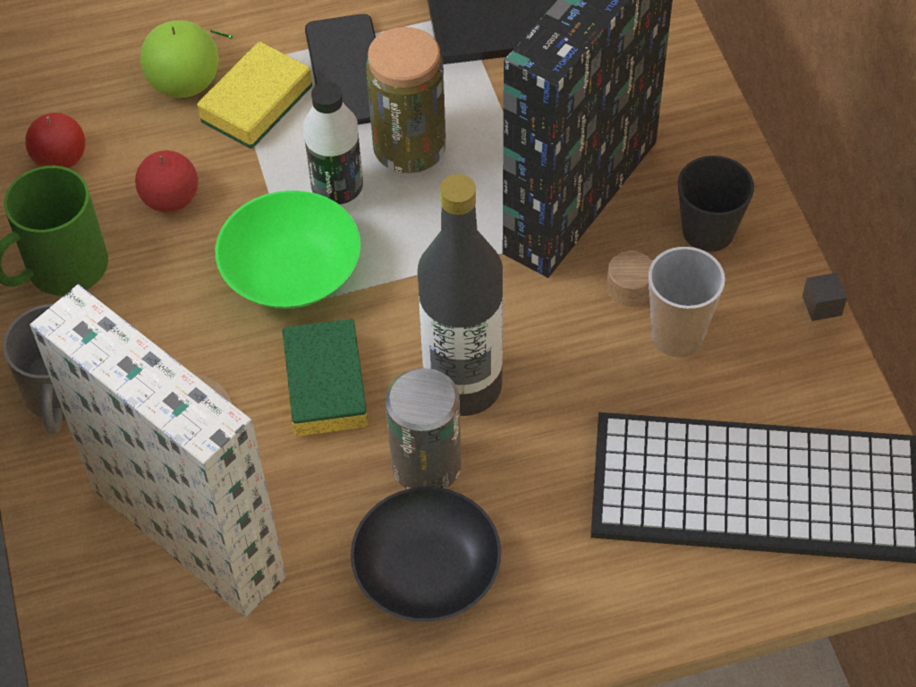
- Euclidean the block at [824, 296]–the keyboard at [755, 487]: 0.2 m
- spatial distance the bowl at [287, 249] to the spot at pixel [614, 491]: 0.4 m
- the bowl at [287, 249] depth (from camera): 1.8 m
